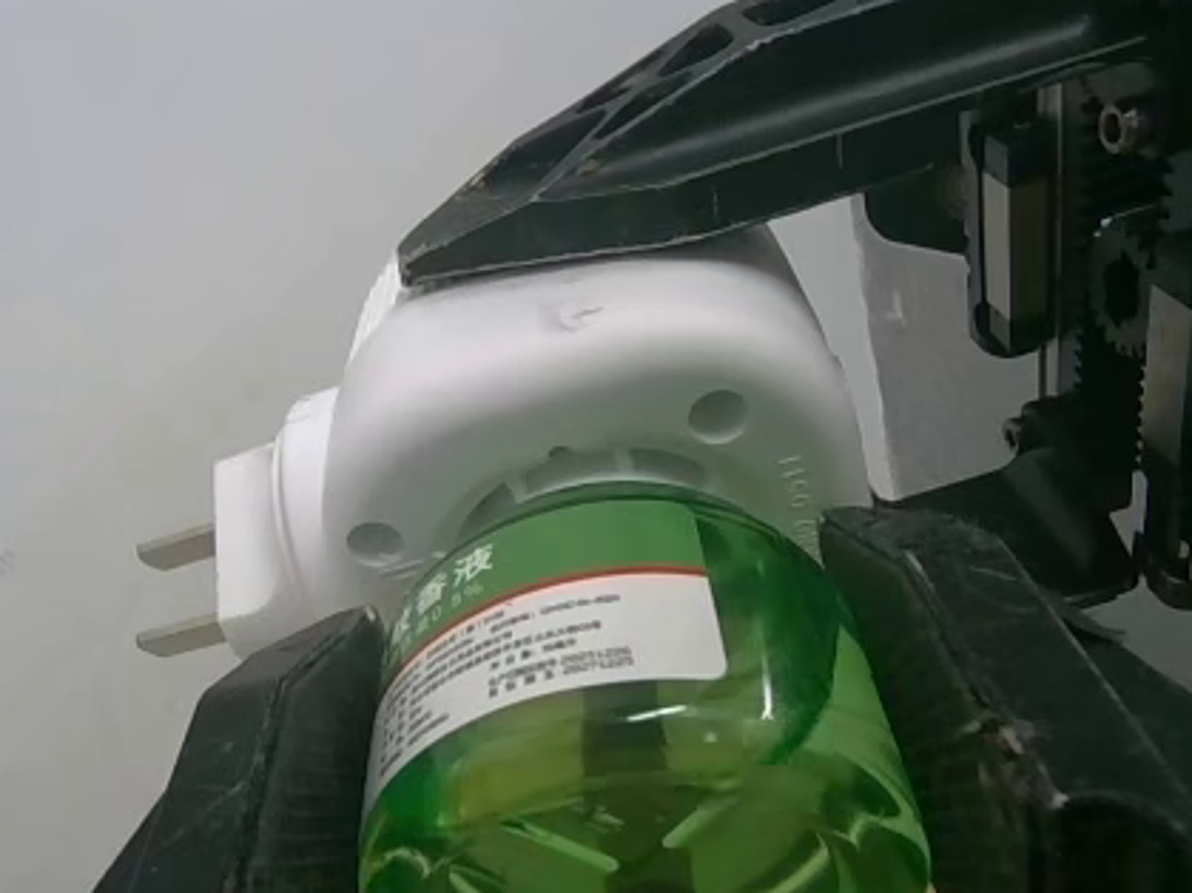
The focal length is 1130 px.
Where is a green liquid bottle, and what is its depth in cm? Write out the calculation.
Position in the image: (644, 834)
Edge pixels: (363, 853), (875, 691)
Size in pixels = √((875 − 363)² + (853 − 691)²) = 537 px
True size ≈ 3.8 cm
Distance from the camera = focal length × true size / size in pixels = 1130 × 3.8 / 537 = 8.0 cm
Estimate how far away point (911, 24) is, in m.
0.101
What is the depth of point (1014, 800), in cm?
6.4
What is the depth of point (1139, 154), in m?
0.116
